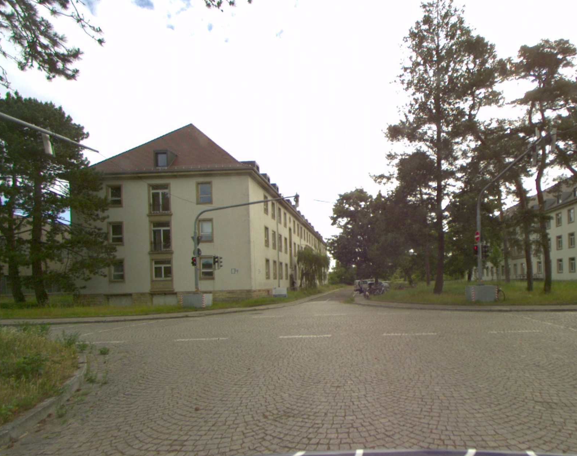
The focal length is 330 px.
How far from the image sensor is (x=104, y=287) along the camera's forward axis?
1365 inches

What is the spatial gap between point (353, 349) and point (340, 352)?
1.35 ft

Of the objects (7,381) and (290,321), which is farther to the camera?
(290,321)

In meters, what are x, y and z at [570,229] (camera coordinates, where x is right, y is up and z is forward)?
(39.84, 0.39, 40.55)

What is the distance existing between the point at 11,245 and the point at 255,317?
20889 mm

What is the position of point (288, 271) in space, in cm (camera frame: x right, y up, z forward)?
(31, -596, 4601)

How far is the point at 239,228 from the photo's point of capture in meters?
32.6

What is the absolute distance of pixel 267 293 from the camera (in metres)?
35.5

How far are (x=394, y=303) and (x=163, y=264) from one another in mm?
22485

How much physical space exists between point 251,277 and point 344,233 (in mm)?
11752

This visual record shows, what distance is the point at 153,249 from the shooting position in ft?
114

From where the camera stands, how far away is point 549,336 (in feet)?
24.5

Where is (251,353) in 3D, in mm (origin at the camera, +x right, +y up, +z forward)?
(-872, -3031, 8050)

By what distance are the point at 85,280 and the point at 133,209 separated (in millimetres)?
8650

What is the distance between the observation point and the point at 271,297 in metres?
30.2

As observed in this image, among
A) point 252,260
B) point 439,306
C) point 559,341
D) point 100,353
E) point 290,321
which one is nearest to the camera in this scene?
point 559,341

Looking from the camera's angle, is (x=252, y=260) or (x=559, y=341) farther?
(x=252, y=260)

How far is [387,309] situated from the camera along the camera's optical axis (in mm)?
17820

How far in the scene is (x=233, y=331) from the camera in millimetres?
11980

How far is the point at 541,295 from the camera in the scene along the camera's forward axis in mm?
18399

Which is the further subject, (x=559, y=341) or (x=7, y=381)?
(x=559, y=341)

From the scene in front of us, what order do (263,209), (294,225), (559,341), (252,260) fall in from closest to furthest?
(559,341) → (252,260) → (263,209) → (294,225)

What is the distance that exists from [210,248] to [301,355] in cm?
2654
